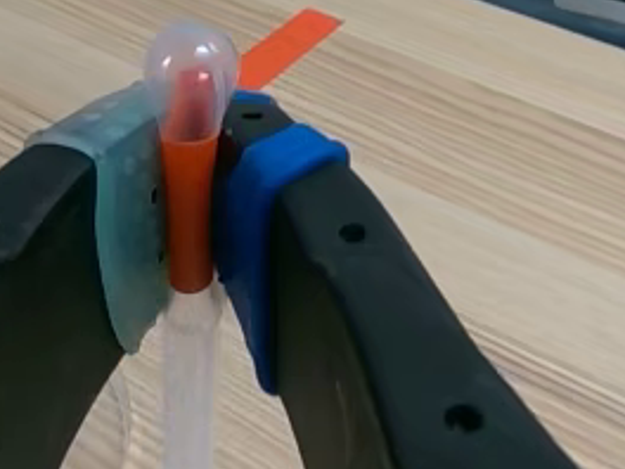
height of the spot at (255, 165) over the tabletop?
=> 14.2 cm
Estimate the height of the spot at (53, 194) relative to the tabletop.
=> 14.3 cm
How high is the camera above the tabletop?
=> 20.3 cm
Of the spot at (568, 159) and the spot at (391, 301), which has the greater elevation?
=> The spot at (391, 301)
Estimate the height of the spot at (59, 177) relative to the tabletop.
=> 14.2 cm
